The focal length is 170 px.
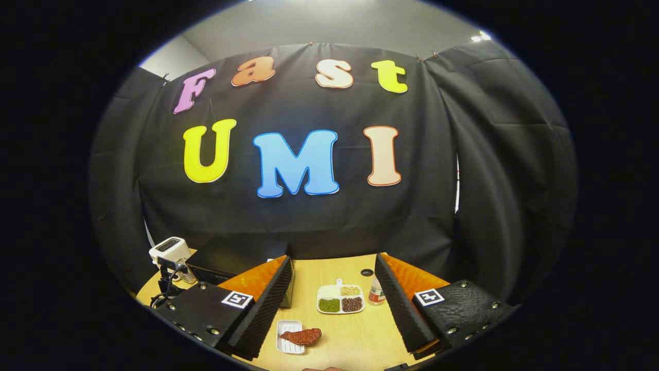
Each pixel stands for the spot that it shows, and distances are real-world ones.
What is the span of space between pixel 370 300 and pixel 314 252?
375 mm

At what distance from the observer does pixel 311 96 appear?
0.627 m

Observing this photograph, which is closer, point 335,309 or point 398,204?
point 335,309

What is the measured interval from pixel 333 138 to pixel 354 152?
0.110 metres

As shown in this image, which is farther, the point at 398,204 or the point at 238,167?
the point at 398,204

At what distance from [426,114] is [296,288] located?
42.76 inches

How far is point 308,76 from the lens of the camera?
24.02 inches

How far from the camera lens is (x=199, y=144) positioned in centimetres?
57.1

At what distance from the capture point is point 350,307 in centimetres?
39.3

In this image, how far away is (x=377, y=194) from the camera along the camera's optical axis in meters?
0.712

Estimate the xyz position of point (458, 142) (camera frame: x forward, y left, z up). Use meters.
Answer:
(0.612, -0.638, 0.265)

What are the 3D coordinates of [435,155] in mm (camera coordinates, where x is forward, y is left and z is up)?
(693, -522, 189)

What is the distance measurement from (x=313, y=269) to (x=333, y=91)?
90.0 centimetres

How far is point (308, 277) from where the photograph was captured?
1.895 ft

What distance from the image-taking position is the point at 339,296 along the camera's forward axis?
1.476ft

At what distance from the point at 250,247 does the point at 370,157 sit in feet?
2.042

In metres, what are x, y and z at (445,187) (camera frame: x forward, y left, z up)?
(0.693, -0.577, 0.008)

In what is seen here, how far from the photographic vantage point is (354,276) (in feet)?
1.886

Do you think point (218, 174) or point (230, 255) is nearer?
point (230, 255)

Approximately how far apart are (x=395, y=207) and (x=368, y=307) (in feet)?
1.666

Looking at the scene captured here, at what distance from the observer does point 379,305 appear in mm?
393
